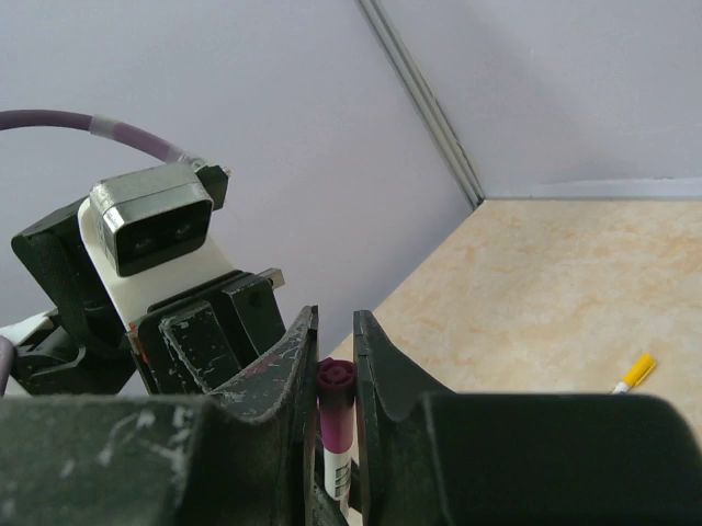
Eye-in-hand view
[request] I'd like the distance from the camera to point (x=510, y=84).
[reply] 0.729 meters
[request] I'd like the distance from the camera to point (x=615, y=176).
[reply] 0.696 meters
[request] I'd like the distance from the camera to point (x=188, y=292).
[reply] 0.201 meters
